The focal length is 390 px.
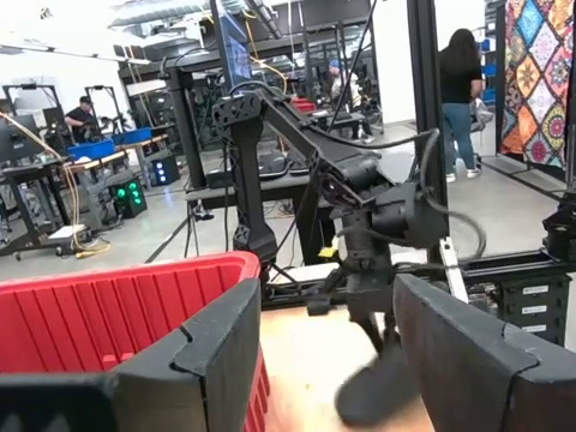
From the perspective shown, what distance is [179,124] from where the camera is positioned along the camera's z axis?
1.247 metres

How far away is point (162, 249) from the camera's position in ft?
11.653

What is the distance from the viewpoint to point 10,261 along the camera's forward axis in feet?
12.870

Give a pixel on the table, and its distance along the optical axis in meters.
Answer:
[304,358], 0.630 meters

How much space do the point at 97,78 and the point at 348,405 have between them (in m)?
5.768

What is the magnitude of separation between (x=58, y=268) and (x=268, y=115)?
3683mm

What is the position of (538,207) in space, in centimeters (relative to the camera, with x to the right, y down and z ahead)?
(198.0, -7.1, 305.0)

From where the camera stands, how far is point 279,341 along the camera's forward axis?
0.684 m

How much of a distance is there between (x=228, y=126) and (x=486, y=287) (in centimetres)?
57.4

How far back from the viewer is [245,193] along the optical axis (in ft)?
2.293

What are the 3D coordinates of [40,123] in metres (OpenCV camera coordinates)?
(-2.735, -1.026, 4.267)

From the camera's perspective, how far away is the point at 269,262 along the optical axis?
782mm

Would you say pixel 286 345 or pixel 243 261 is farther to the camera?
pixel 286 345

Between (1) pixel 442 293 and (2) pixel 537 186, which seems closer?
(1) pixel 442 293

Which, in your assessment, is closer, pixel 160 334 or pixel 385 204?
pixel 385 204

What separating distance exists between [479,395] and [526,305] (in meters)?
0.807

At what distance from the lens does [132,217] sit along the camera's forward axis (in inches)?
187.29

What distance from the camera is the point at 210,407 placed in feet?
0.206
